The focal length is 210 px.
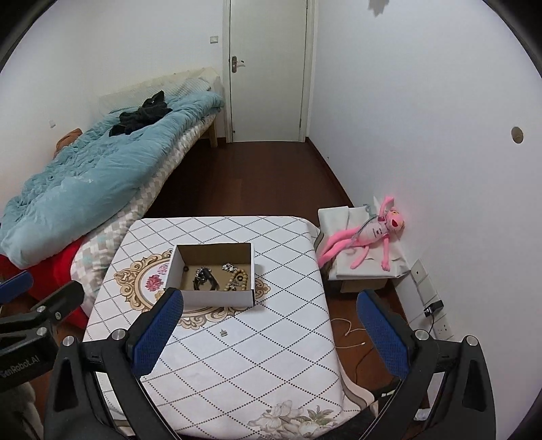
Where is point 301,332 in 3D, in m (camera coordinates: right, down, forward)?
(0.063, 0.201, 0.370)

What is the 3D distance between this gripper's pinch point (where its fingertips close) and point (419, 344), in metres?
0.093

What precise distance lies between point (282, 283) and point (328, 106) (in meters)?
1.629

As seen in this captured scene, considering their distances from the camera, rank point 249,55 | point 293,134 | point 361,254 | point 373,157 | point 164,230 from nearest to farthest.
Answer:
point 164,230, point 361,254, point 373,157, point 249,55, point 293,134

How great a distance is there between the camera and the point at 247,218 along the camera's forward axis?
613mm

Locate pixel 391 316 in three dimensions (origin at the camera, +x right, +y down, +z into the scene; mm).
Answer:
(54, 38, 75)

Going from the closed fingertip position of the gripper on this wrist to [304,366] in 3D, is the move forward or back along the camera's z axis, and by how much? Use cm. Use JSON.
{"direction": "forward", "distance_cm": 19.0}

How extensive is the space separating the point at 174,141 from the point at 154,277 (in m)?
0.877

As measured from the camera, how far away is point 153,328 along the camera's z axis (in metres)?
0.072

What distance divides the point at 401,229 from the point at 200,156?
75.98 inches

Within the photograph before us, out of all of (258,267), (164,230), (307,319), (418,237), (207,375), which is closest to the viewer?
(207,375)

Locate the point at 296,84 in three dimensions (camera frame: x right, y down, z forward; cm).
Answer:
(29.1, -155.6, 182.5)

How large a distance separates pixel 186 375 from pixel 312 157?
2.080 m

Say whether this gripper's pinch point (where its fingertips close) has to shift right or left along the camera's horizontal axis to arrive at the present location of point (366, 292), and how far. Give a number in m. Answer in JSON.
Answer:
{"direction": "right", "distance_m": 0.048}

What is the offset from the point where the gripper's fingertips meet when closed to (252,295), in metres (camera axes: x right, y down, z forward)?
(-0.034, 0.087, 0.250)

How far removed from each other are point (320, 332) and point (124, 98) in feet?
8.522

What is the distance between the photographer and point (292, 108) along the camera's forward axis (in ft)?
6.641

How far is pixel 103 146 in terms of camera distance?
0.996 m

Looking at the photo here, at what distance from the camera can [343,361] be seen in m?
0.672

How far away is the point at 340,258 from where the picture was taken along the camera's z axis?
816mm

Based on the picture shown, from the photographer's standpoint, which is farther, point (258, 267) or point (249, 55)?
point (249, 55)

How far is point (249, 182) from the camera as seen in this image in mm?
1606

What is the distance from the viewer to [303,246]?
53.6 cm

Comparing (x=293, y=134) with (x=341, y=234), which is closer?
(x=341, y=234)

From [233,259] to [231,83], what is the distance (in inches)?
82.48

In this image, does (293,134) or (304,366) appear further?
(293,134)

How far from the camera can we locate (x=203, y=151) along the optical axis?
208.7cm
